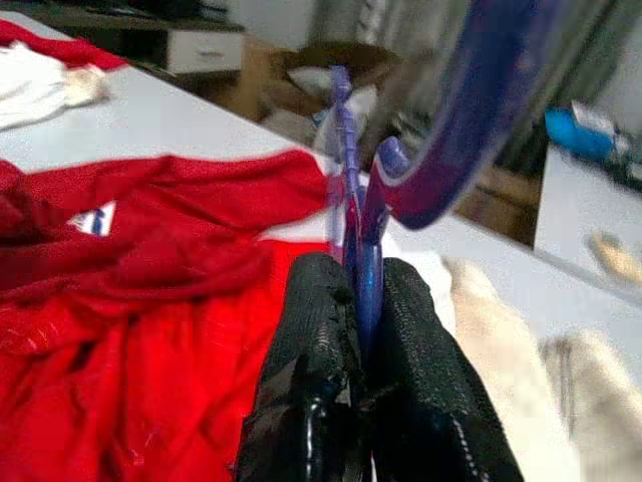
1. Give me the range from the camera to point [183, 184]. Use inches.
19.1 inches
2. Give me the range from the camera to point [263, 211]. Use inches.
19.7 inches
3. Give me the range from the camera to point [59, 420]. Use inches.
7.8 inches
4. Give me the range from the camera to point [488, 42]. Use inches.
1.6 inches
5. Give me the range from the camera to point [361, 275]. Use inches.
3.0 inches
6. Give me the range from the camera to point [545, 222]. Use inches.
28.3 inches
